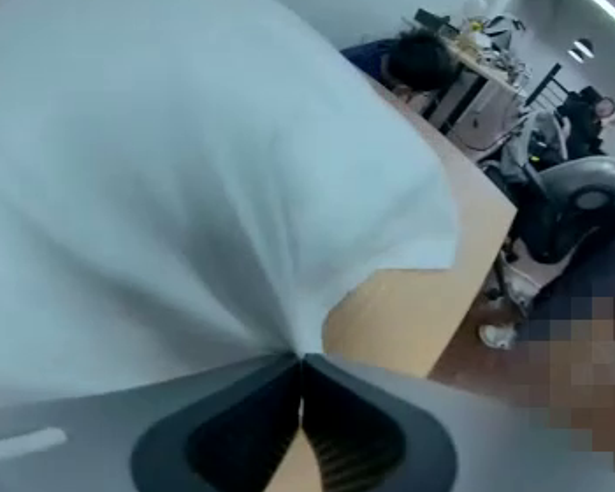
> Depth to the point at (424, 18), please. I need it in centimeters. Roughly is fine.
131
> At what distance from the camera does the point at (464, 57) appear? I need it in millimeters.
1147
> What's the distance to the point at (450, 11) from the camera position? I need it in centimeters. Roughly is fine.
230
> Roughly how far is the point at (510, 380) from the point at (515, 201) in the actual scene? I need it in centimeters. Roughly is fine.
90
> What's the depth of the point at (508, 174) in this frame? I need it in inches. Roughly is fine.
43
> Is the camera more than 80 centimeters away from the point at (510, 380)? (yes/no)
yes
